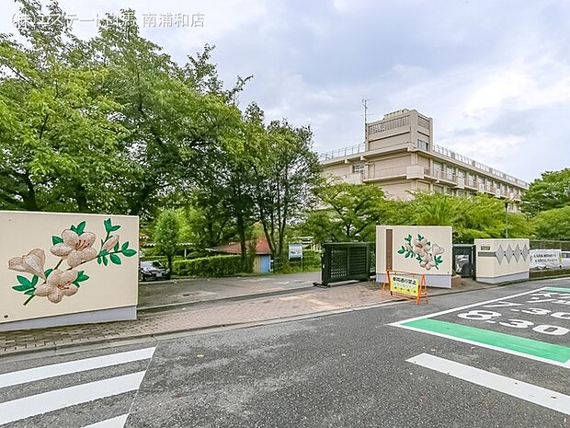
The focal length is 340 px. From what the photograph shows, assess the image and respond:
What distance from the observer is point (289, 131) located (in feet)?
62.2

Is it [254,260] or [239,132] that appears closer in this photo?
[239,132]

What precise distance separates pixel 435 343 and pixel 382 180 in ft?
90.9

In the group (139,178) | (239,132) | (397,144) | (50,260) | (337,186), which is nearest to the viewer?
(50,260)

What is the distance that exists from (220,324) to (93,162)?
187 inches

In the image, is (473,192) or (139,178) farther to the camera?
(473,192)

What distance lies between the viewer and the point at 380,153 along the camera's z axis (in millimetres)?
31656

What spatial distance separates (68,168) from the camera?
7000 mm

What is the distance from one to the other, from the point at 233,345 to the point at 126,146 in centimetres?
788

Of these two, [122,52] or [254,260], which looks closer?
[122,52]

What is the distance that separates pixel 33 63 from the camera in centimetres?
895

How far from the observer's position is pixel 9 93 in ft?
26.9

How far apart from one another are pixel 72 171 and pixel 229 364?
5.55m

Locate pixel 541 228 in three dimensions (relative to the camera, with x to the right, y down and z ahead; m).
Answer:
(18.72, 1.08, 24.94)

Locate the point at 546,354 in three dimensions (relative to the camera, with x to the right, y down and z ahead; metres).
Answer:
(3.73, 2.01, 4.87)

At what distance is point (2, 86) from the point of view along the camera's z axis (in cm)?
822

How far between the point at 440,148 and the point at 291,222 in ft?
66.5

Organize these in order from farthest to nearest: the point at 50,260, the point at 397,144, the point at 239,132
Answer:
the point at 397,144 → the point at 239,132 → the point at 50,260

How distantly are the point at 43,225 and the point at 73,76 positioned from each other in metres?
3.93

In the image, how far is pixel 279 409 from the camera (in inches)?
127

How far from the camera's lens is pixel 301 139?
19328 millimetres

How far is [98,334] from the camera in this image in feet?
18.2

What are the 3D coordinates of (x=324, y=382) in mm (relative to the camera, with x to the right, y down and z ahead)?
(449, 1888, 3828)
